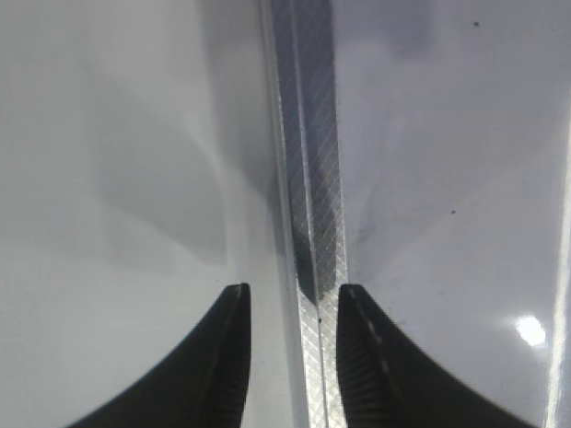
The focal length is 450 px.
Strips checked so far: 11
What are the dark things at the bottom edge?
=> They are the two fingers of a gripper.
Q: distance between pixel (22, 214) and the point at (310, 177) in inches?
=> 3.2
Is the point at (310, 177) less than 8 inches out from the lens?
=> yes
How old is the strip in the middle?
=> Can't tell from the photo.
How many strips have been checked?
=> 11 strips
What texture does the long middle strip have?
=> It has a fine pattern of crisscrossing or slanted lines.
